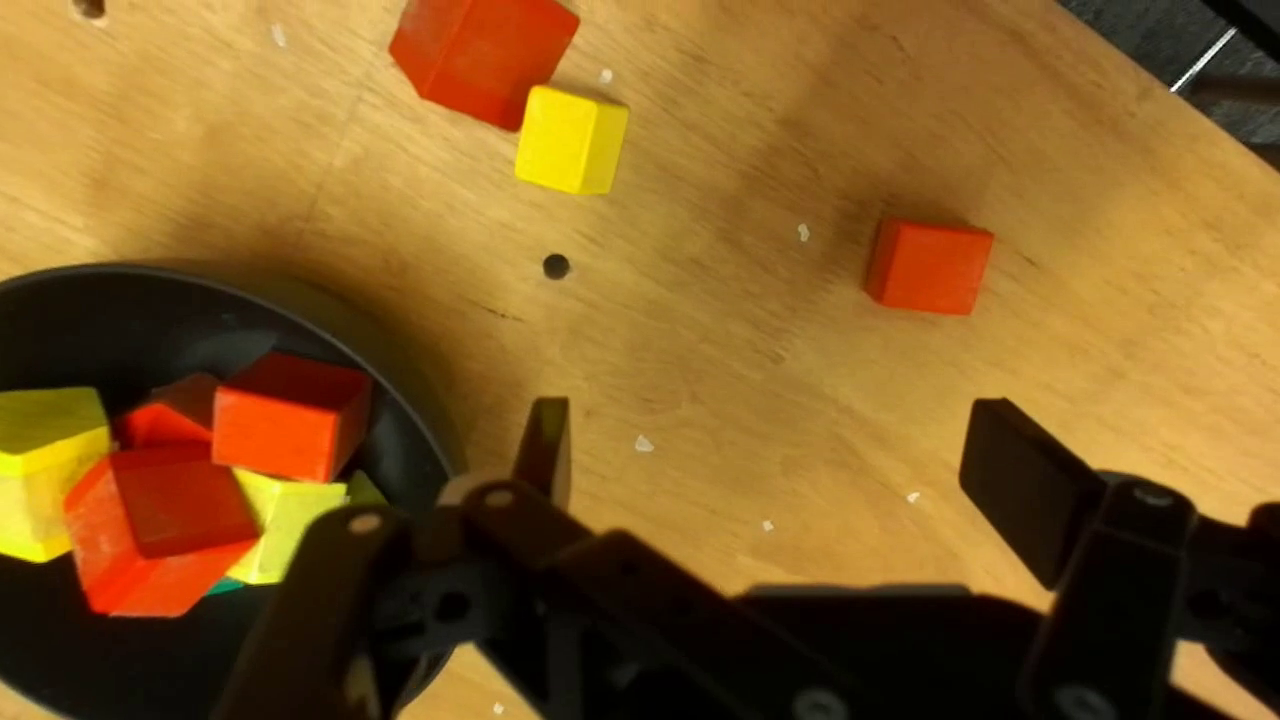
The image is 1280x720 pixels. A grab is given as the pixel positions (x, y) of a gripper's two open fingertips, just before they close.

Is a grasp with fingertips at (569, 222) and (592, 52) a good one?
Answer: Yes

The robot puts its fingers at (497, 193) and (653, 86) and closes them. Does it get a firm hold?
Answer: Yes

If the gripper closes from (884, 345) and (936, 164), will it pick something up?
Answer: Yes

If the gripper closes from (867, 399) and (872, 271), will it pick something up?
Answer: No

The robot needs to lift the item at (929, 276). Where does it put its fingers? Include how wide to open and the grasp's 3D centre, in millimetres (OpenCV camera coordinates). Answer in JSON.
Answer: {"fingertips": [[842, 250], [997, 271]], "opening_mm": 55, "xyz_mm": [95, -36, 252]}

